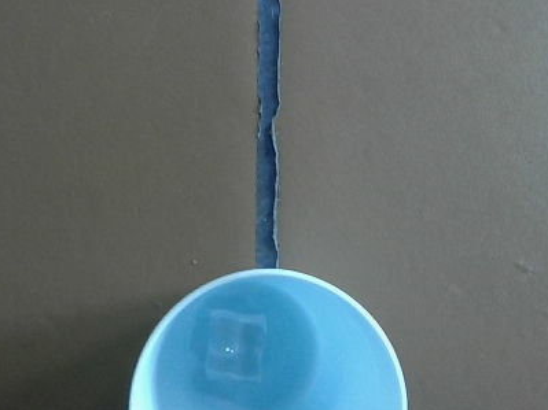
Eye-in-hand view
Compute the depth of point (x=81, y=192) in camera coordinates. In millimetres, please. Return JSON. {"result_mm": 259}
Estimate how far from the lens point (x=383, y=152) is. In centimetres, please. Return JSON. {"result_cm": 27.0}
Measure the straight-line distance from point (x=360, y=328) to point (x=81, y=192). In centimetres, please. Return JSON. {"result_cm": 12.9}
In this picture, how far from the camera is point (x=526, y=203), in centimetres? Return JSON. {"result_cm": 27.5}
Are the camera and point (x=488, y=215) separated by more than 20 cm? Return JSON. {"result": true}
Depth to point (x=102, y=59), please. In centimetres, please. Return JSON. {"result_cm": 26.0}
